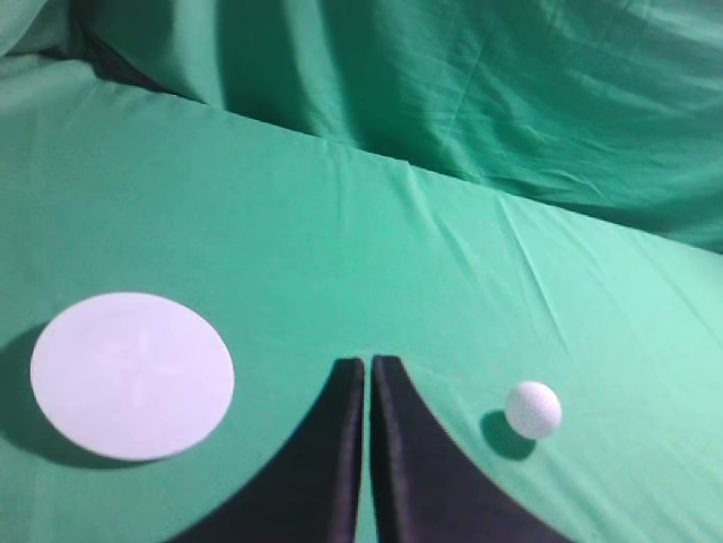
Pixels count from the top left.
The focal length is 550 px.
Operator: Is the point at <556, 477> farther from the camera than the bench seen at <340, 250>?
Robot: No
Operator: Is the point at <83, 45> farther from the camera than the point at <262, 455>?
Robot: Yes
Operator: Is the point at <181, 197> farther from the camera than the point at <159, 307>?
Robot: Yes
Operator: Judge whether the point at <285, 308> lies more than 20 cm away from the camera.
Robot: Yes
